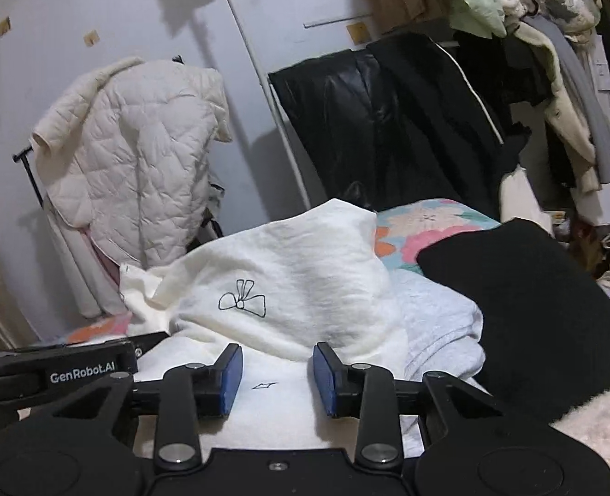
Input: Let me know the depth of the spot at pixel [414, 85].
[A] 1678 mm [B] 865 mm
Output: B
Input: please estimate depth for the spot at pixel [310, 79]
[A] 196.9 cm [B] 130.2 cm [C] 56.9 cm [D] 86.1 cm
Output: D
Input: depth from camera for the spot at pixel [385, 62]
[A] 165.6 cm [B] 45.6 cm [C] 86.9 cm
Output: C
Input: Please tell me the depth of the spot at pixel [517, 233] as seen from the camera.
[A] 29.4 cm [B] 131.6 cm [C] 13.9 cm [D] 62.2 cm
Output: A
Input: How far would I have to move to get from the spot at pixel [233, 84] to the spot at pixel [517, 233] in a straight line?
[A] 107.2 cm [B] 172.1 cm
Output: A
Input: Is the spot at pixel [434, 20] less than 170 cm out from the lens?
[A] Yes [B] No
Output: A
